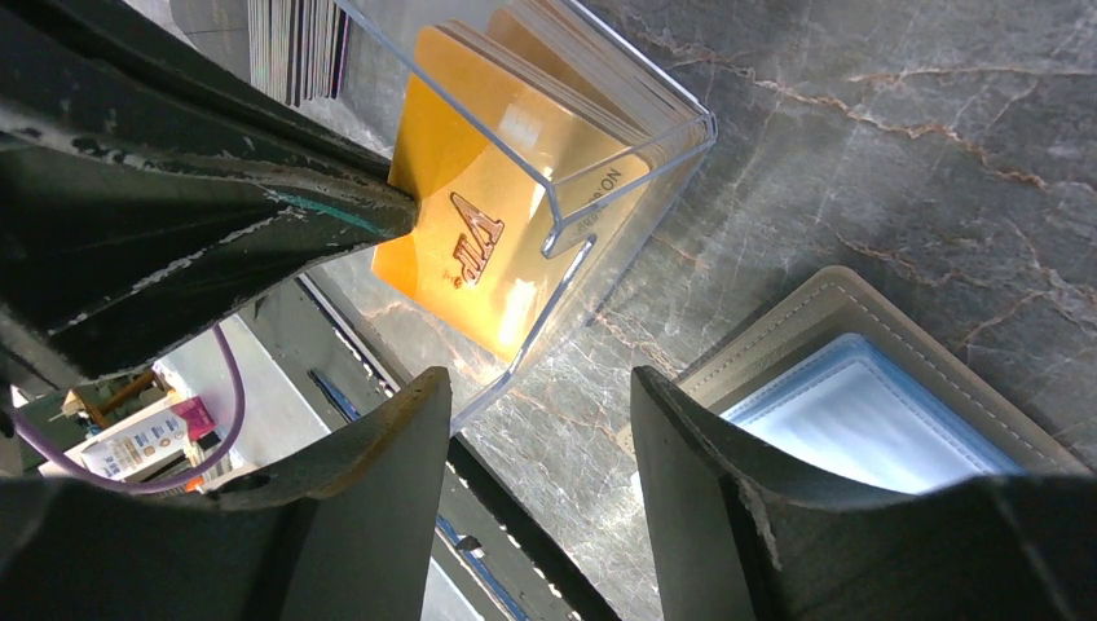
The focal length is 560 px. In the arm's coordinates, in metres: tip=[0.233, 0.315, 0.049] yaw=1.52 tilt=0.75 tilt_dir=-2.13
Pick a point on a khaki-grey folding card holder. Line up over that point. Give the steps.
Khaki-grey folding card holder: pixel (797, 324)
Spot straight below the gripper: (625, 313)
Error right in the picture ~ 0.052 m
Error up in the picture ~ 0.022 m
Picture right, in the arm's axes = (cos(yaw), sin(yaw)) = (cos(1.52), sin(1.52)) = (0.051, 0.999)
Picture up, in the arm's axes = (-sin(yaw), cos(yaw)) = (-0.999, 0.051)
Move = error right * picture right + error up * picture up = 0.052 * (0.051, 0.999) + 0.022 * (-0.999, 0.051) = (-0.019, 0.053) m
Goal = tip + move = (0.233, 0.315) + (-0.019, 0.053) = (0.214, 0.368) m
Length of the move = sqrt((-0.019)**2 + 0.053**2) = 0.056 m
Already lined up (within 0.02 m)? 0.056 >= 0.02, so no
